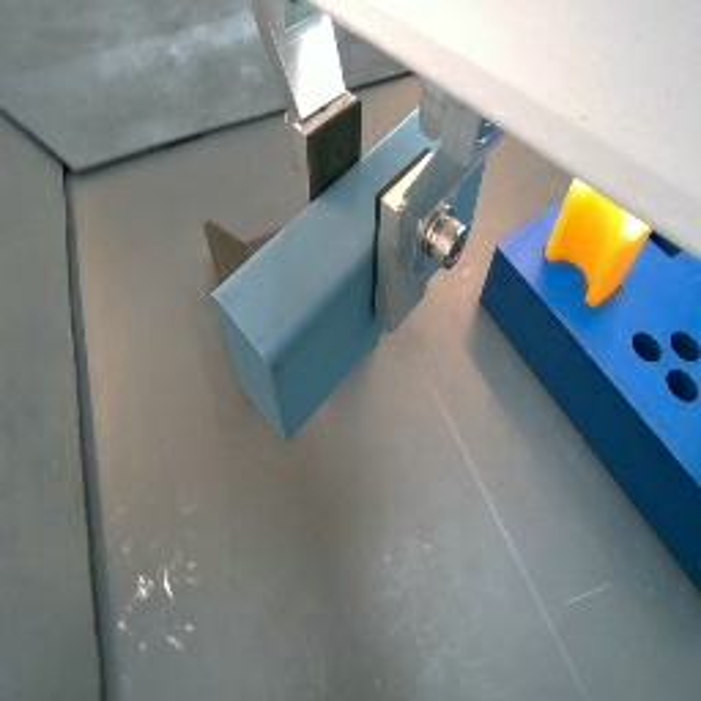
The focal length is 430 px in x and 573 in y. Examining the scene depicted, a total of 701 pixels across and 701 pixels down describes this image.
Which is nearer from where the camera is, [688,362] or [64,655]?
[64,655]

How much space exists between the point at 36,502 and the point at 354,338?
23.5 cm

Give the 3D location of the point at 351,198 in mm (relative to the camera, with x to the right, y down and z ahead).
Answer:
(3, -35, 132)

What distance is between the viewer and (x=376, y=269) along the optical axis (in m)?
0.128

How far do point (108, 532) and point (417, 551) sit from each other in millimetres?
202

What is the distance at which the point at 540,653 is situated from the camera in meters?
0.248

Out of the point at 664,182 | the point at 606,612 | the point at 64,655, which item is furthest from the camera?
the point at 606,612

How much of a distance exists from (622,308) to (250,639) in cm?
29.7

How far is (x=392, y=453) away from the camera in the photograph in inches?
11.97

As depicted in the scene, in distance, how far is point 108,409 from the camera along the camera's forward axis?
319 millimetres

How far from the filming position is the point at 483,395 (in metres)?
0.325

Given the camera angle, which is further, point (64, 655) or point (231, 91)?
point (231, 91)

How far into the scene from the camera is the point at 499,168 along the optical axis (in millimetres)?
443

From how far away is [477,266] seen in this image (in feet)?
1.255

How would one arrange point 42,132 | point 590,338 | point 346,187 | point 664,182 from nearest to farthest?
1. point 664,182
2. point 346,187
3. point 590,338
4. point 42,132

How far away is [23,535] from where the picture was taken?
0.244 m

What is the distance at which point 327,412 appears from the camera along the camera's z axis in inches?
12.54

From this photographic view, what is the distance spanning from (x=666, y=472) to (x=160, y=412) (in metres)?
0.339

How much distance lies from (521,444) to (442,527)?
0.077 m

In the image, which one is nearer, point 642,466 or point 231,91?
point 642,466

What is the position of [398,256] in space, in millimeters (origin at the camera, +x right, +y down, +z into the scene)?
(15, -19, 117)

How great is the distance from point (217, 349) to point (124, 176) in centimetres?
20.5

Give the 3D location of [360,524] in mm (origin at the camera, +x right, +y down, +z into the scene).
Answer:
(11, 86, 282)
